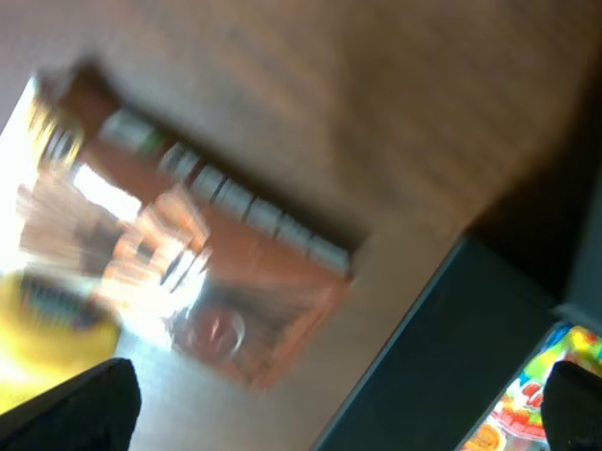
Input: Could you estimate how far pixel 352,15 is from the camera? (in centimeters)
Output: 18 cm.
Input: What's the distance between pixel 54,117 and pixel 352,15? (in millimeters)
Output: 121 mm.
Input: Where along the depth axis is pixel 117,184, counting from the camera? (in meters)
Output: 0.16 m.
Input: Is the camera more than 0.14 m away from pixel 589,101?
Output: Yep.
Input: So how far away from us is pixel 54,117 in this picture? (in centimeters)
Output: 16 cm.
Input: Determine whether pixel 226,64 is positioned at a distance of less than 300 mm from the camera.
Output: Yep.
